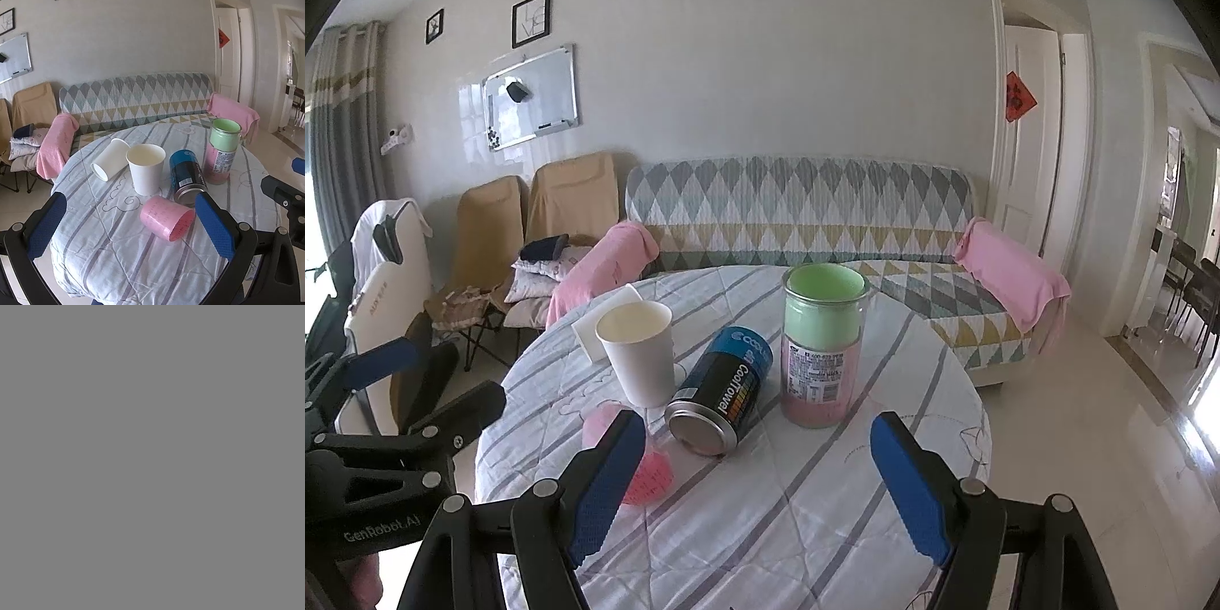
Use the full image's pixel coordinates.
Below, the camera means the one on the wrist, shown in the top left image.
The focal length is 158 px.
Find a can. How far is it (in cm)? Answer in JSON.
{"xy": [187, 179], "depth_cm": 25.9}
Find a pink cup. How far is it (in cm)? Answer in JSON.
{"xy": [168, 218], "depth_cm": 20.1}
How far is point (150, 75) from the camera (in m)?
1.434
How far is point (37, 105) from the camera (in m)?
1.298
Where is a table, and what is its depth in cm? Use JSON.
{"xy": [107, 261], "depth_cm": 19.6}
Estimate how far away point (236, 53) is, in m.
1.861
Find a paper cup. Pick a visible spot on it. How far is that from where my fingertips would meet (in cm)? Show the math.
Where the fingertips would meet: at (129, 189), depth ≈ 13.1 cm
Paper cup: at (146, 168), depth ≈ 26.0 cm
Forward = object depth − fingertip depth = 26.0 − 13.1 = 12.9 cm
Right of the fingertips ≈ 2.9 cm
Down from the fingertips ≈ 0.0 cm
Distance = √(forward² + right² + down²) = √(12.9² + 2.9² + 0.0²) = 13.2 cm
